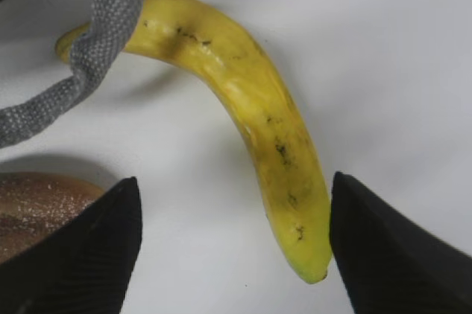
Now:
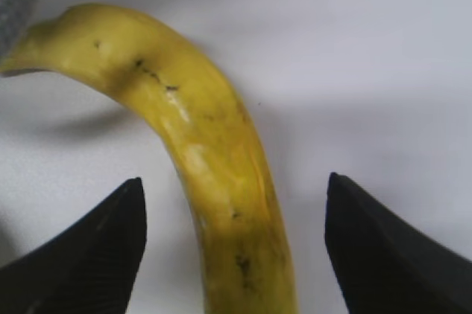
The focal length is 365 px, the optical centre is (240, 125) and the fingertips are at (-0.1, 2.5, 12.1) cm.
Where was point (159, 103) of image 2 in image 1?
[200, 56]
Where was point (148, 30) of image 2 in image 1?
[179, 4]
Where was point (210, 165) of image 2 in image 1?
[245, 90]
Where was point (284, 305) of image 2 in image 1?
[313, 170]
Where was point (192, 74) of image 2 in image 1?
[218, 28]
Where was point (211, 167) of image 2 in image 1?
[245, 91]
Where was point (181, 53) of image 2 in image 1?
[206, 15]
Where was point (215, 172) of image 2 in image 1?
[249, 94]
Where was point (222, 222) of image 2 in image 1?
[261, 126]
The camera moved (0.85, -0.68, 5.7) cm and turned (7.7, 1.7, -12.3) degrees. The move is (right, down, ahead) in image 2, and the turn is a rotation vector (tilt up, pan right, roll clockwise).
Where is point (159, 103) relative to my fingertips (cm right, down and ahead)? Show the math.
In image 1: (200, 56)
Lens distortion: small
Corrected for the turn = (200, 56) rotated by (-7.7, -1.7, 12.3) degrees = (200, 97)
Shift in x = 200 - 159 = 41 px
Pixels from centre = 200 - 240 = -40 px
Depth = (focal length × move right - pixels from centre × move ahead) / shift = (365 × 0.85 - (-40) × 5.7) / 41 = (310.25 - (-228)) / 41 = 538.25 / 41 = 13.1 cm
Right of the camera = (x - centre x) × depth / focal length = (159 - 240) × 13.1 / 365 = -2.9 cm
Down from the camera = (y - centre y) × depth / focal length = (103 - 125) × 13.1 / 365 = -0.8 cm
From the fingertips = (right, down, depth) - fingertips = (-2.9, -0.8, 13.1) - (-0.1, 2.5, 12.1) = (-2.8, -3.3, 1.0) cm
Between the fingers? no
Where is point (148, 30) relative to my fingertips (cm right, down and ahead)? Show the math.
In image 1: (179, 4)
Lens distortion: small
Corrected for the turn = (179, 4) rotated by (-7.7, -1.7, 12.3) degrees = (192, 45)
Shift in x = 192 - 148 = 44 px
Pixels from centre = 192 - 240 = -48 px
Depth = (focal length × move right - pixels from centre × move ahead) / shift = (365 × 0.85 - (-48) × 5.7) / 44 = (310.25 - (-273.6)) / 44 = 583.85 / 44 = 13.3 cm
Right of the camera = (x - centre x) × depth / focal length = (148 - 240) × 13.3 / 365 = -3.4 cm
Down from the camera = (y - centre y) × depth / focal length = (30 - 125) × 13.3 / 365 = -3.5 cm
From the fingertips = (right, down, depth) - fingertips = (-3.4, -3.5, 13.3) - (-0.1, 2.5, 12.1) = (-3.3, -6.0, 1.2) cm
Between the fingers? no
